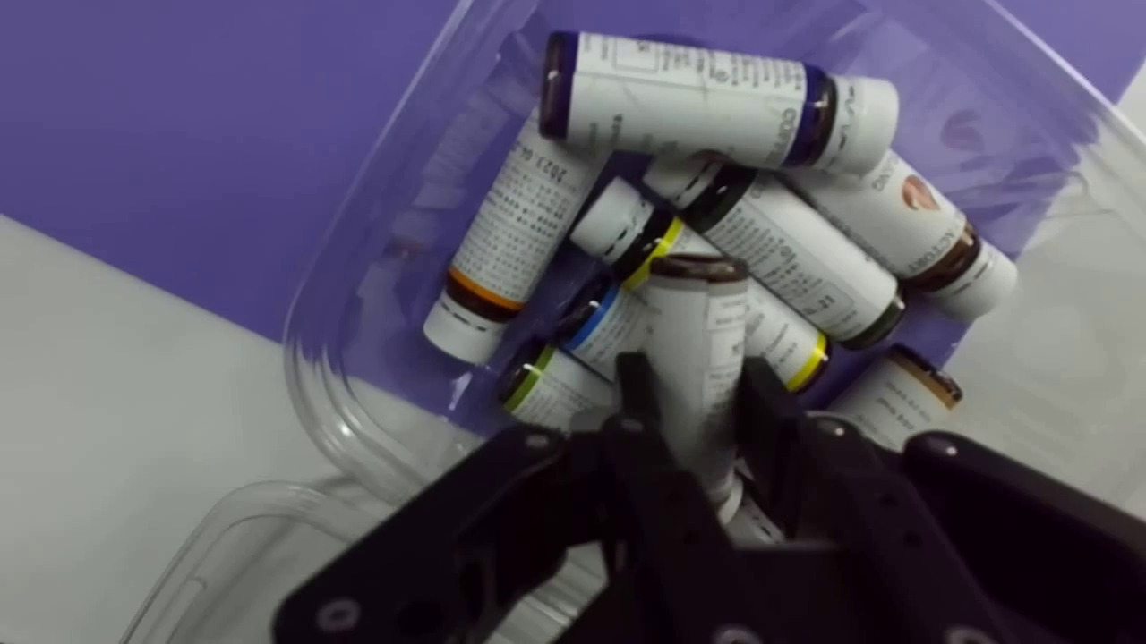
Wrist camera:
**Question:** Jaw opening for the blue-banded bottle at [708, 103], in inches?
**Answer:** about 0.8 inches

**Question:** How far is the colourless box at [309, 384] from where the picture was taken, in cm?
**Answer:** about 20.7 centimeters

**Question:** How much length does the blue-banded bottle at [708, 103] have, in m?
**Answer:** about 0.078 meters

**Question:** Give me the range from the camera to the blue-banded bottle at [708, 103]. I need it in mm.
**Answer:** about 141 millimeters

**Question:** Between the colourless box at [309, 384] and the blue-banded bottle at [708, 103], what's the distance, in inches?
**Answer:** about 5.8 inches

